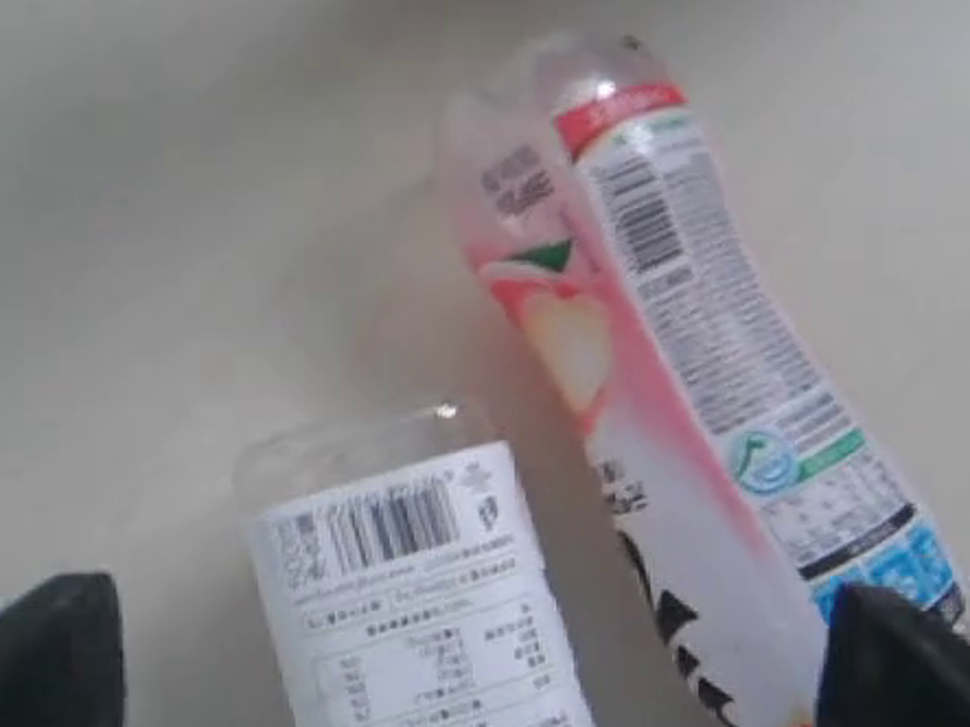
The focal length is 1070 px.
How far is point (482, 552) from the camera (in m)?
0.221
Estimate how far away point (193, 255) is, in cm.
29.1
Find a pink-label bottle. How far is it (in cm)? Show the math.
Position in the image: (697, 364)
Opposite edges: (590, 459), (798, 337)
Apparent size = √((798 - 590)² + (459 - 337)²) = 241 px
True size ≈ 5.3 cm
Depth = focal length × true size / apparent size = 1070 × 5.3 / 241 = 23.5 cm
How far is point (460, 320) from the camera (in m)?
0.290
